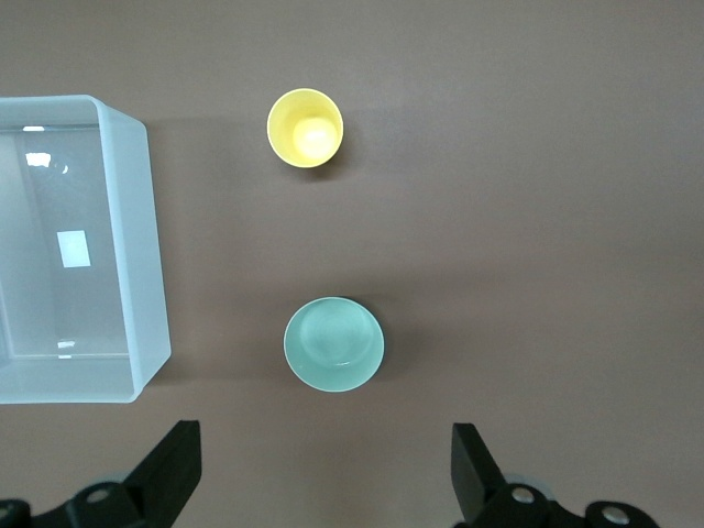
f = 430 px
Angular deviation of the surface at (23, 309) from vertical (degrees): 89
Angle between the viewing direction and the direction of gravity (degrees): 12
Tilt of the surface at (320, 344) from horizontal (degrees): 4
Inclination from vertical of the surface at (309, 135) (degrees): 88
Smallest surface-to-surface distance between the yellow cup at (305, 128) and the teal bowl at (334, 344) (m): 0.162
